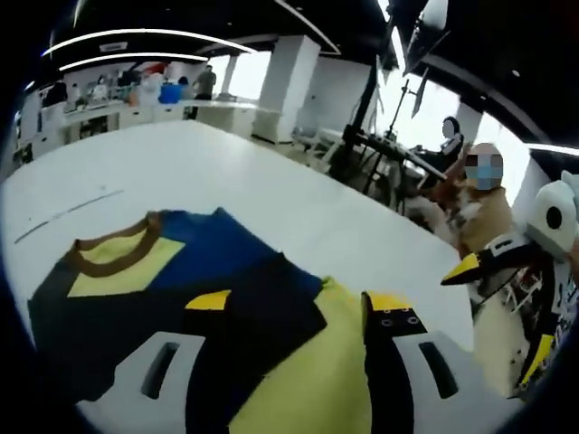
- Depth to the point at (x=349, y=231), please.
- 30 cm
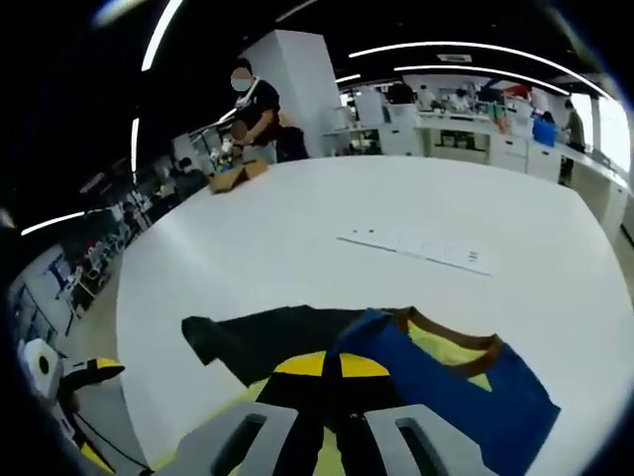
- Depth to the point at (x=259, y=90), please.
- 103 cm
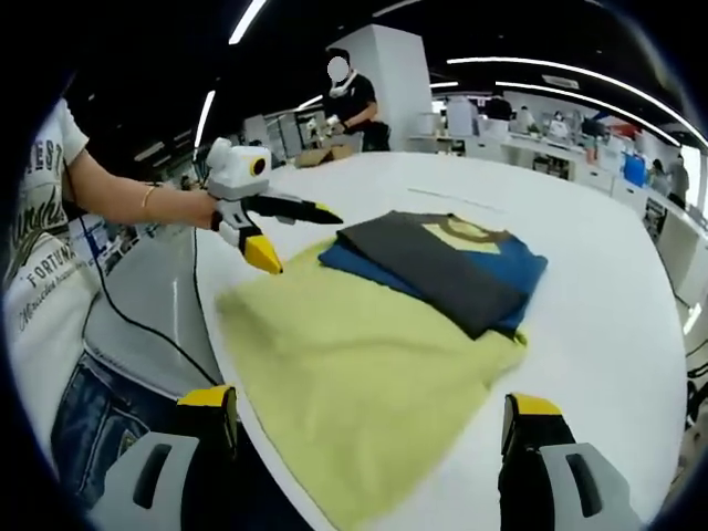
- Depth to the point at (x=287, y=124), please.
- 461 cm
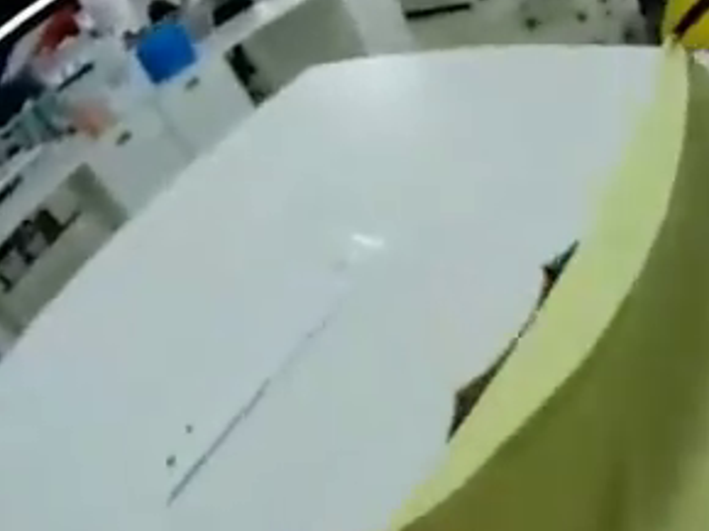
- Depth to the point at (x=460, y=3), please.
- 369 cm
